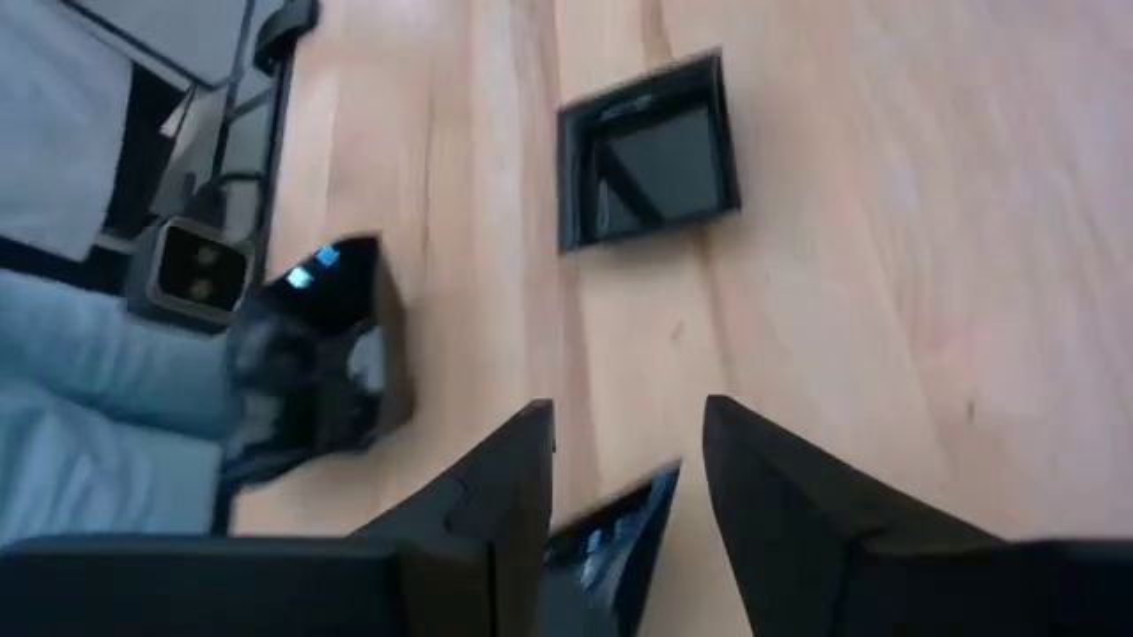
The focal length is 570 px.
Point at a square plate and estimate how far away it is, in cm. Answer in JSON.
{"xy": [650, 154], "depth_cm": 20.0}
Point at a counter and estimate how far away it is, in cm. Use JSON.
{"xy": [887, 230], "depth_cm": 16.2}
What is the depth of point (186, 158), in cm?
194.3
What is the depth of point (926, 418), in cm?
14.4
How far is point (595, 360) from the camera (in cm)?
19.4
